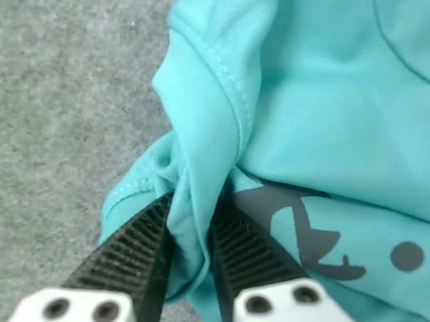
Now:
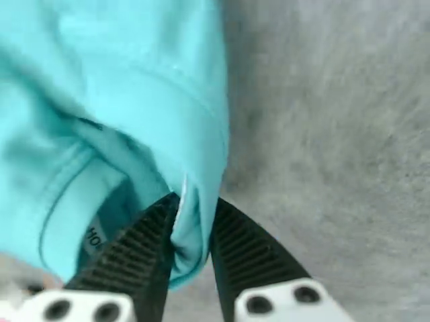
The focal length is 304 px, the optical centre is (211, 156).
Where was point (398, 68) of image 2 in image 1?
out of view
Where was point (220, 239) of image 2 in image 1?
on the gripper
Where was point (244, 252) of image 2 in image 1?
on the gripper
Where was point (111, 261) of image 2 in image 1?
on the gripper
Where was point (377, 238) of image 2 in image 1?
out of view
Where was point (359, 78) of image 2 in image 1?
out of view
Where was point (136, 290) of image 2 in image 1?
on the gripper
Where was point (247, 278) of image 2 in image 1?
on the gripper
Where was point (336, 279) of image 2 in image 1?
out of view
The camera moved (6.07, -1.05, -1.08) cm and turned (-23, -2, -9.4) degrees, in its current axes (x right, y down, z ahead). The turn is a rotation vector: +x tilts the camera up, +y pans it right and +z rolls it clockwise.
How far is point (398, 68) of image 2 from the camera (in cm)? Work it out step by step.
In image 1: out of view, so can't triangulate
Estimated depth ≈ 12.0 cm
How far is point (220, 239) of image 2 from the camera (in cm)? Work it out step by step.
In image 1: it moves with the camera, so can't triangulate
Estimated depth ≈ 10.0 cm
